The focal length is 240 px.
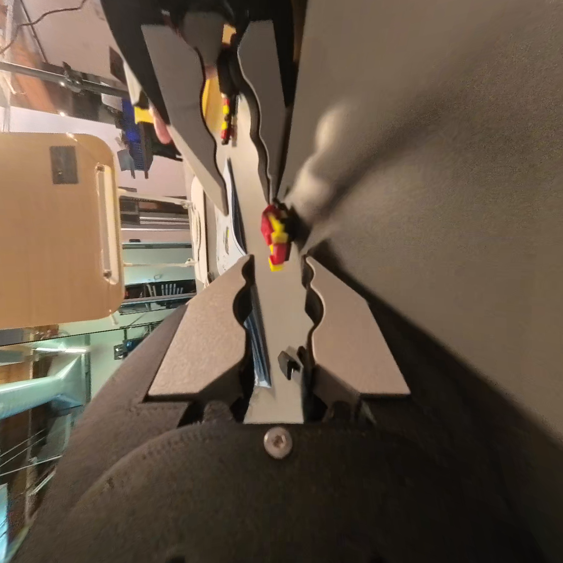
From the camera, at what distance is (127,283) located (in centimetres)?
441.2

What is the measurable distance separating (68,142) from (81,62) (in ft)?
20.34

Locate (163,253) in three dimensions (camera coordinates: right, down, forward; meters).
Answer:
(-2.081, -0.499, 4.165)

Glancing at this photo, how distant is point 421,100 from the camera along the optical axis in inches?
3.33

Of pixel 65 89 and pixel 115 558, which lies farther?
pixel 65 89

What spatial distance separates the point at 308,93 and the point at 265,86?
0.03 meters

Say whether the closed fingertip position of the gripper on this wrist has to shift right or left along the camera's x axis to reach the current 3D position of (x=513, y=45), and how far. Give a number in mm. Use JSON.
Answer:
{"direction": "right", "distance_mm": 61}

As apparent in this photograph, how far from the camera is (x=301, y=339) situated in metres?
0.17

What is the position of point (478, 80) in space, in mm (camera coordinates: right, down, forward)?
(58, -59, 69)

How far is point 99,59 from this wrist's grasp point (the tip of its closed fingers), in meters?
6.58

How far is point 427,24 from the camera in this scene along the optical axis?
0.265 feet

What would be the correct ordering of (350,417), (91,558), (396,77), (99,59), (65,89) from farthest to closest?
(99,59) > (65,89) > (396,77) > (350,417) > (91,558)

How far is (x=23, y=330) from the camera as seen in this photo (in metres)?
3.00

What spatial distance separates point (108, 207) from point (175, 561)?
20.31 inches

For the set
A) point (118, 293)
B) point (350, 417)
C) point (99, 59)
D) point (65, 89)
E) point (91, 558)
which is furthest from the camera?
point (99, 59)

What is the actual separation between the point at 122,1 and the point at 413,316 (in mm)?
191

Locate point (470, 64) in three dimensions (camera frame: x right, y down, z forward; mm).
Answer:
(57, -65, 71)

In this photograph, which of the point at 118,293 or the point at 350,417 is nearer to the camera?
the point at 350,417

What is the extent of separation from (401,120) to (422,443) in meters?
0.11

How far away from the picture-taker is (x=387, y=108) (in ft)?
0.32

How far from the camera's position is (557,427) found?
6.0 cm

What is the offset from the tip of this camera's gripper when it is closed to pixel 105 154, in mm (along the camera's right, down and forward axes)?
(-325, -219, 285)

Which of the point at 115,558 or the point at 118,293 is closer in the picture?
the point at 115,558

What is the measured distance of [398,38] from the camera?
0.09 metres

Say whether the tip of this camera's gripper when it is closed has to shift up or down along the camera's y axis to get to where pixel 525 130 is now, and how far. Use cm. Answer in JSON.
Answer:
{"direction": "up", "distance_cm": 2.4}

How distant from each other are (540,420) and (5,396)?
5081 millimetres

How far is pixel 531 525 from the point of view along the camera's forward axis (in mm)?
65
